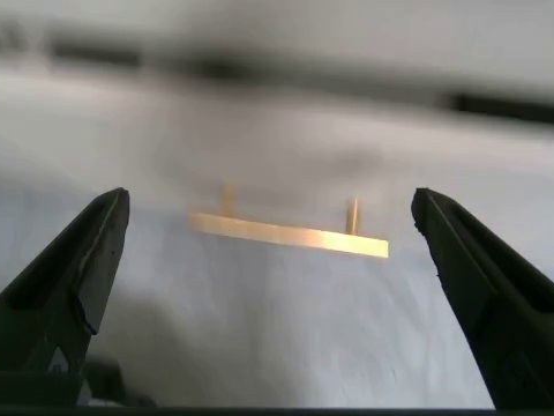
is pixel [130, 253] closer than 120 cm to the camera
Yes
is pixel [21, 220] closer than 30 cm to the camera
No
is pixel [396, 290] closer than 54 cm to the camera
No
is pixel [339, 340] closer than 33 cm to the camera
No
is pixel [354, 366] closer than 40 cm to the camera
No
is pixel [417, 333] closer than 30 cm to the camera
No
